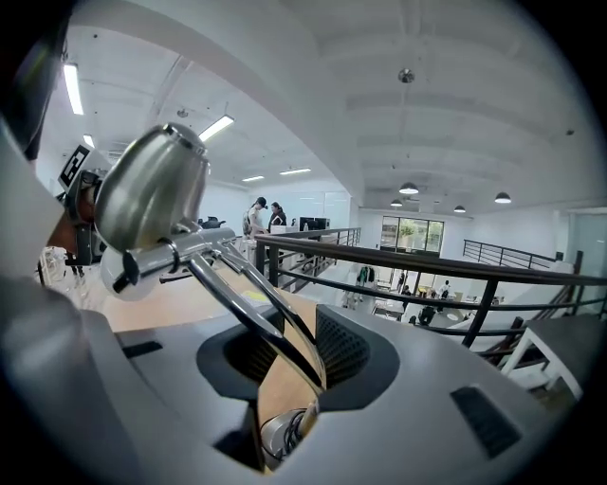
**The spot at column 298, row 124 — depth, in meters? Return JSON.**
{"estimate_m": 1.31}

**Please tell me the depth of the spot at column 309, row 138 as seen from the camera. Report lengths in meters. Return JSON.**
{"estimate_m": 1.59}

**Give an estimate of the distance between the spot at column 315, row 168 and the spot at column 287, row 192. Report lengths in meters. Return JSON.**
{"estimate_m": 1.46}

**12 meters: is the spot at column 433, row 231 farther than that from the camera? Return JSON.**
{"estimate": false}

